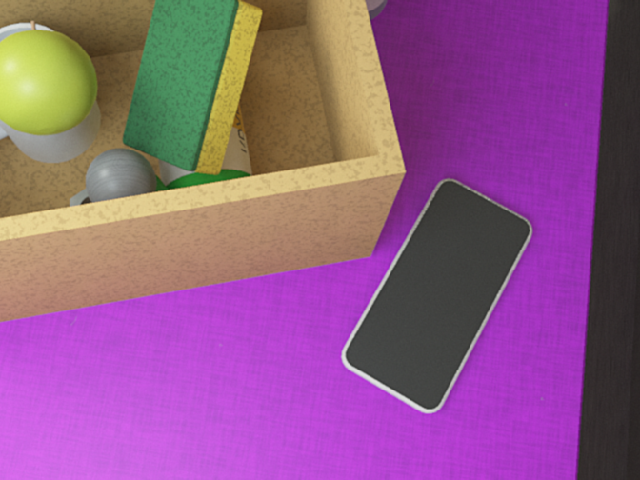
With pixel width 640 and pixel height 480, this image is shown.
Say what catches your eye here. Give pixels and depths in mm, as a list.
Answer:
- ball (119, 175): 475 mm
- phone (437, 295): 561 mm
- sponge (191, 81): 486 mm

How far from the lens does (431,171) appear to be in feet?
1.952

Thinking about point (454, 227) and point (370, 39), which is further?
point (454, 227)

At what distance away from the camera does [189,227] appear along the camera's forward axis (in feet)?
1.410

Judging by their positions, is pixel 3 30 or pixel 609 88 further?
pixel 609 88

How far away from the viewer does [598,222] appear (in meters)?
1.369

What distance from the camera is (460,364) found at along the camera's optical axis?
0.549 m

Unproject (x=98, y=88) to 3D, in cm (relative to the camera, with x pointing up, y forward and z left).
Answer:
(11.3, 59.8, 16.5)

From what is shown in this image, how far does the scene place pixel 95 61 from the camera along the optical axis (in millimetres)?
604

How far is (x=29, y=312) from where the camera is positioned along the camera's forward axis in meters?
0.541

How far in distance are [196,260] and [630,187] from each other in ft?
3.563

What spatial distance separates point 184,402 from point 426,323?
173 millimetres

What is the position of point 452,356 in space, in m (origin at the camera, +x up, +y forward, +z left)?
(-0.079, 0.550, -0.090)

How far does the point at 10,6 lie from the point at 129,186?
158mm

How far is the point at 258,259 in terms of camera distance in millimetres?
523

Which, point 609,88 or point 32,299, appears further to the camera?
point 609,88

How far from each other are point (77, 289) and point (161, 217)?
0.429ft

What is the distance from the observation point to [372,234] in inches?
20.40
